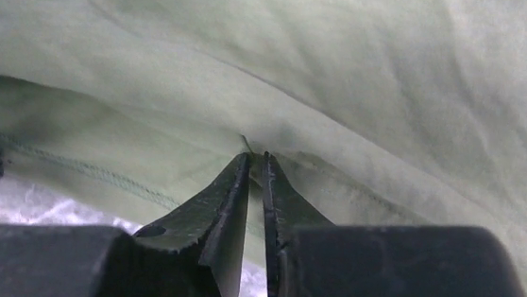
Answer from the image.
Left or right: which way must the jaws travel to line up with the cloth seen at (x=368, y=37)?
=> right
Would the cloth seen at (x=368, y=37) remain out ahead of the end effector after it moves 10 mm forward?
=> Yes
